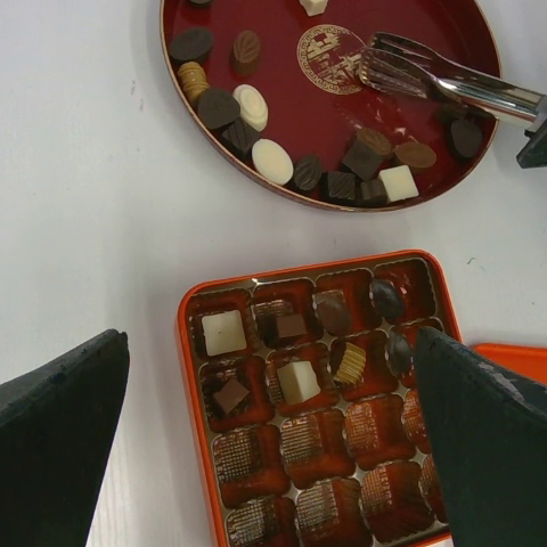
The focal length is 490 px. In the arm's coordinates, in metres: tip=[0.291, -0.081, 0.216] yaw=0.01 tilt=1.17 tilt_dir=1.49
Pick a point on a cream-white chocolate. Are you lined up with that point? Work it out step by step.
Cream-white chocolate: pixel (248, 97)
Going straight down, the gripper lands at: (211, 379)
Gap right in the picture ≈ 0.021 m
Gap up in the picture ≈ 0.217 m
Picture right, in the arm's axes = (cos(yaw), sin(yaw)) = (cos(0.01), sin(0.01)) = (1.000, 0.010)
Picture up, in the arm's axes = (-sin(yaw), cos(yaw)) = (-0.010, 1.000)
Move = gap right × picture right + gap up × picture up = 0.021 × (1.000, 0.010) + 0.217 × (-0.010, 1.000) = (0.019, 0.217) m
Goal = tip + move = (0.291, -0.081) + (0.019, 0.217) = (0.310, 0.136) m
Length of the move = √(0.019² + 0.217²) = 0.218 m
Lined up (within 0.02 m)? 0.218 ≥ 0.02, so no
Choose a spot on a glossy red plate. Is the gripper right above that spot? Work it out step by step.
Glossy red plate: pixel (319, 101)
Going straight down, the gripper lands at: (211, 379)
Gap right in the picture ≈ 0.083 m
Gap up in the picture ≈ 0.231 m
Picture right, in the arm's axes = (cos(yaw), sin(yaw)) = (cos(0.01), sin(0.01)) = (1.000, 0.010)
Picture up, in the arm's axes = (-sin(yaw), cos(yaw)) = (-0.010, 1.000)
Move = gap right × picture right + gap up × picture up = 0.083 × (1.000, 0.010) + 0.231 × (-0.010, 1.000) = (0.081, 0.232) m
Goal = tip + move = (0.291, -0.081) + (0.081, 0.232) = (0.372, 0.151) m
Length of the move = √(0.081² + 0.232²) = 0.246 m
Lined up (within 0.02 m)? 0.246 ≥ 0.02, so no
